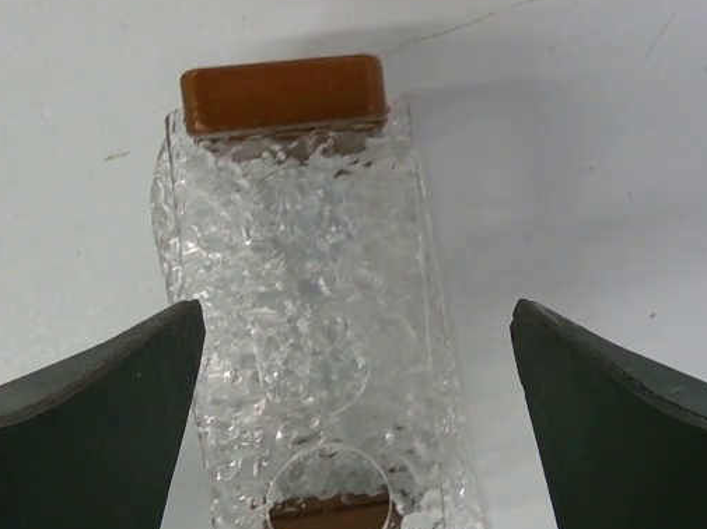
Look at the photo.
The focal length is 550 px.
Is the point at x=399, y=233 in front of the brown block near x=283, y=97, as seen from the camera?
no
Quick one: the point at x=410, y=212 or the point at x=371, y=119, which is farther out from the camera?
point at x=410, y=212
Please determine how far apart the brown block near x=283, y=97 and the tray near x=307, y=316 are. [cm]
11
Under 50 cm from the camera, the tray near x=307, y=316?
yes
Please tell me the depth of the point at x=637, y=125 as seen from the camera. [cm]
25
